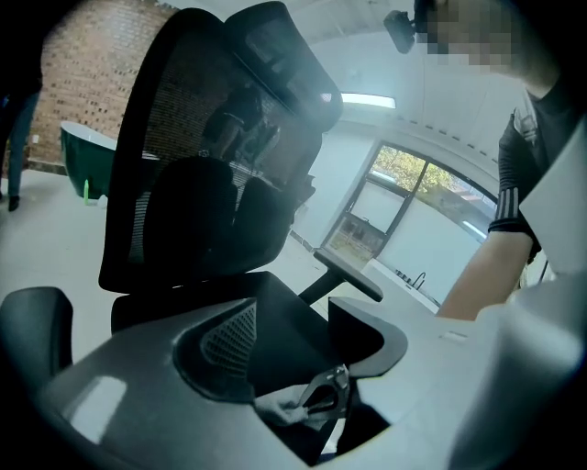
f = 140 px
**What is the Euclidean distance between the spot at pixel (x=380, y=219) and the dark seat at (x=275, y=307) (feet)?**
8 ft.

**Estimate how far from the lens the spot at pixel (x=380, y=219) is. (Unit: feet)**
8 ft.

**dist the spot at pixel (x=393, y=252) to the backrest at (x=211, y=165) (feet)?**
9 ft.

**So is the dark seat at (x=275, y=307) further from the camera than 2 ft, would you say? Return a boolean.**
False

